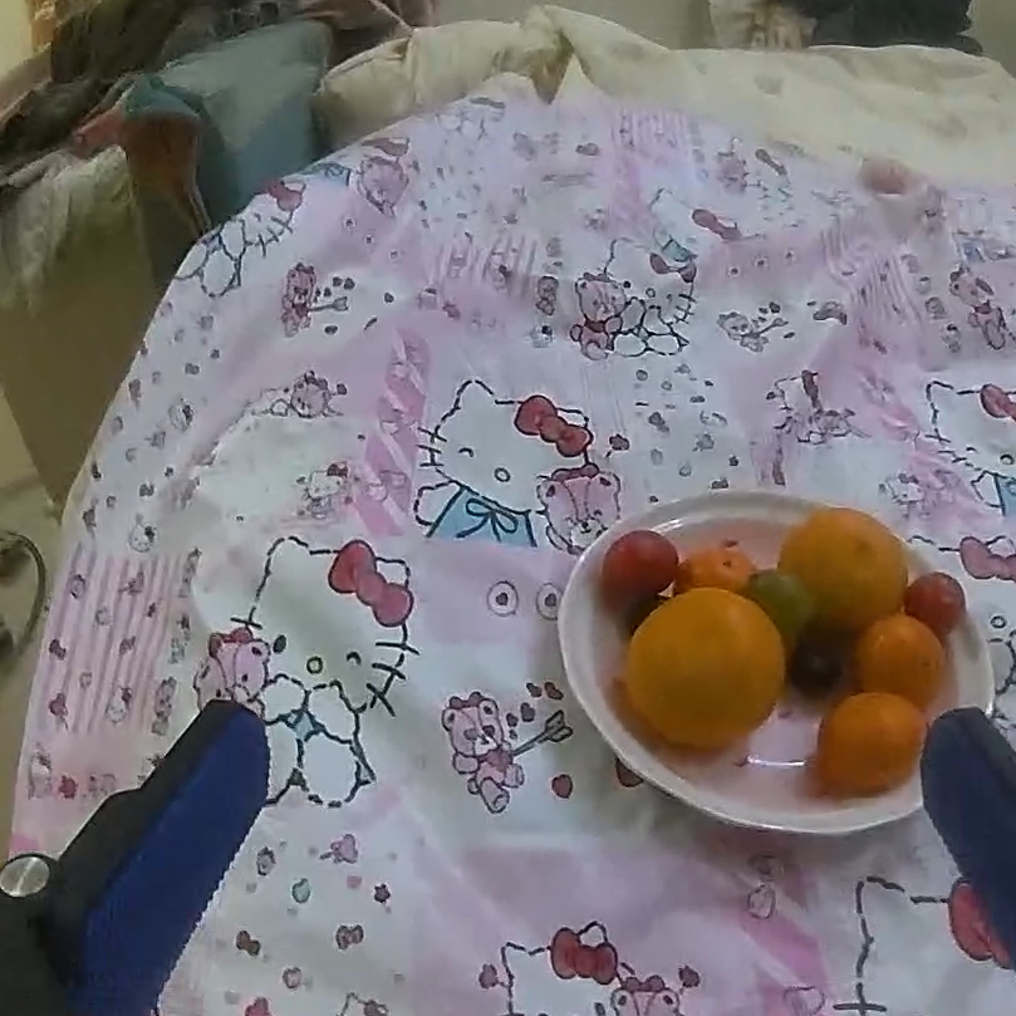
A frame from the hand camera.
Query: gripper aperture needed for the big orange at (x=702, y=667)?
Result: About 6.3 cm, judging by the image.
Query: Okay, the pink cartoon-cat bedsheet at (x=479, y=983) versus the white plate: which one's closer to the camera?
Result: The pink cartoon-cat bedsheet is closest.
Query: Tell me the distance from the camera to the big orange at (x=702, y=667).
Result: The big orange at (x=702, y=667) sits about 28.3 cm away.
